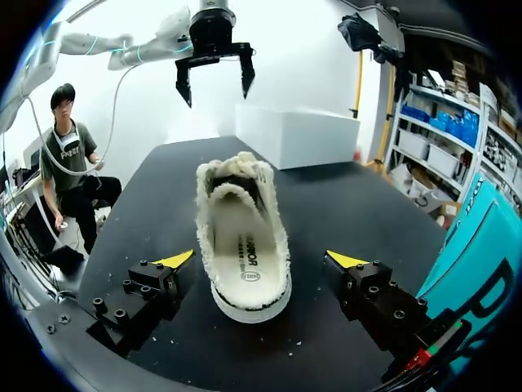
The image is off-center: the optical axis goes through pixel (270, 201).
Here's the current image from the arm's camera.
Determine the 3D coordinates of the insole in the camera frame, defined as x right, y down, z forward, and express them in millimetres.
(-12, 67, 148)

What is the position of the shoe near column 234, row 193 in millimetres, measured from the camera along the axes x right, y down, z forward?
(-28, 0, 175)

